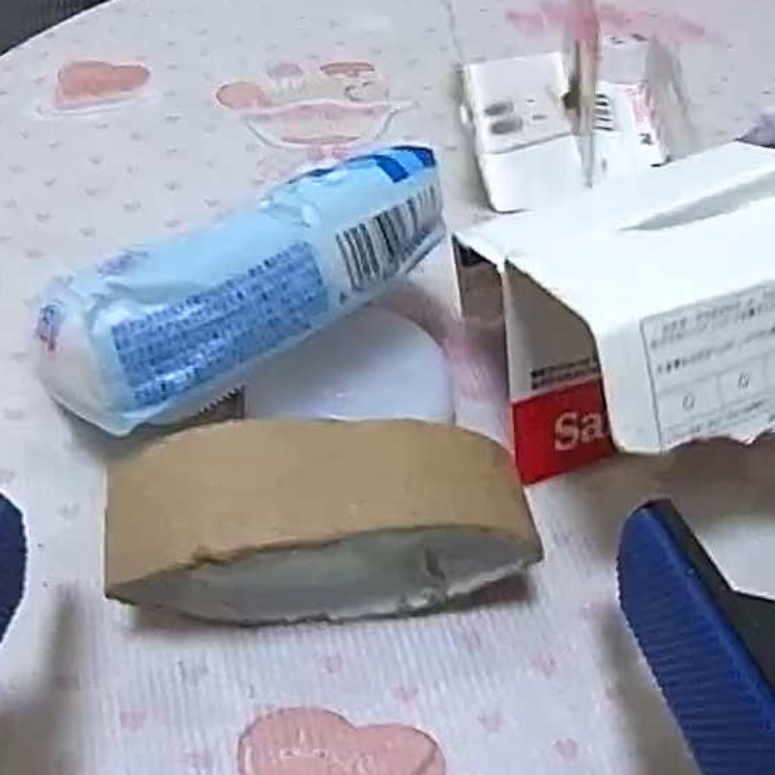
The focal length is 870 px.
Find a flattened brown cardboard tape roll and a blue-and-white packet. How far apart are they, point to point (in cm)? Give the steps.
Flattened brown cardboard tape roll: at (310, 510), depth: about 11.3 cm
Blue-and-white packet: at (240, 299), depth: about 13.2 cm
Gap in the image plane: about 3.0 cm
Depth gap = 13.2 - 11.3 = 1.9 cm
Straight-line distance = sqrt(gap in the image plane^2 + depth gap^2) = sqrt(3.0^2 + 1.9^2) = 3.6 cm
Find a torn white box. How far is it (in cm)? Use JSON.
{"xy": [718, 313], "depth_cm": 11.6}
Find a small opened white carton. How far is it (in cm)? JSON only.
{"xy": [535, 138], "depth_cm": 23.6}
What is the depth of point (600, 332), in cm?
11.1
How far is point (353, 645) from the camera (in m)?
0.129
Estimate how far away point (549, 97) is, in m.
0.254
